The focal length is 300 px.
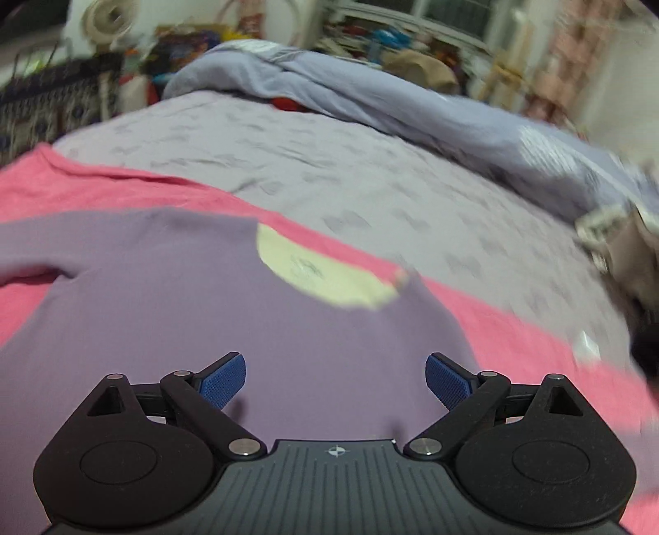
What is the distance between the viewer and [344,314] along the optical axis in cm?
24.6

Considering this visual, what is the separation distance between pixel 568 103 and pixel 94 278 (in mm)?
2239

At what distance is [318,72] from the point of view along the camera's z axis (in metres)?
0.670

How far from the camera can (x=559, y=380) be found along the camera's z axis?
0.253ft

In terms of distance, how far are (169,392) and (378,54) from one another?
9.225ft

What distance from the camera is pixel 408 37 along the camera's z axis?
1.962 metres

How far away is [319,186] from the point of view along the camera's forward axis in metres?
0.416

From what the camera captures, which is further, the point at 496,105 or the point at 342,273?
the point at 496,105

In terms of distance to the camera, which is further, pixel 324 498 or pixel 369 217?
pixel 369 217

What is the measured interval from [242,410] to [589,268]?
71.4 centimetres

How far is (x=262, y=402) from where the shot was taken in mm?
172

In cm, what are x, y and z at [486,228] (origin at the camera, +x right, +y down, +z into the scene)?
(25.0, -9.3, 47.5)

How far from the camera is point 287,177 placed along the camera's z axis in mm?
412

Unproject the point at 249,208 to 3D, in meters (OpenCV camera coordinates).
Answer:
(-0.098, -0.084, 0.328)

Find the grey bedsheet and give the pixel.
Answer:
(371,177)

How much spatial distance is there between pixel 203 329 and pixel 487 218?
0.504 metres

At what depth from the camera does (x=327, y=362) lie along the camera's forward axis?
206mm

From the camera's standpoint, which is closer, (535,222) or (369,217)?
(369,217)
